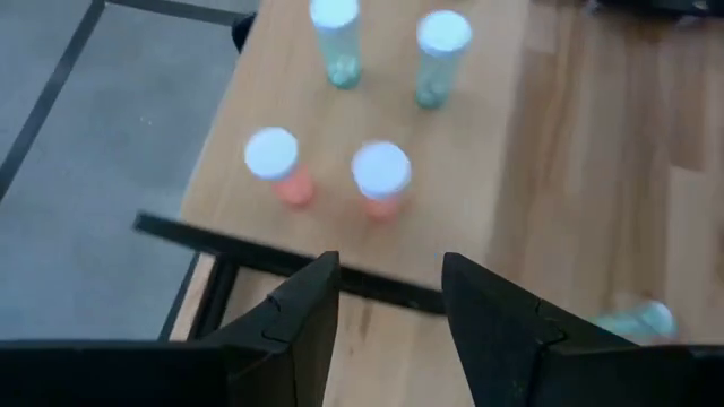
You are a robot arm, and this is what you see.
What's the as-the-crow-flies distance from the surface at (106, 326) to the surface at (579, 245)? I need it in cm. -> 133.5 cm
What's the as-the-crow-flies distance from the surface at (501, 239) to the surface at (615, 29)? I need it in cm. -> 28.9 cm
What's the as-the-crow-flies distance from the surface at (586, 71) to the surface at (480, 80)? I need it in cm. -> 24.2 cm
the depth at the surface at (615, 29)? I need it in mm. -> 419 mm
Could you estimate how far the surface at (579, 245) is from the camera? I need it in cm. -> 35.6 cm
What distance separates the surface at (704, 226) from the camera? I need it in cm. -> 35.5 cm
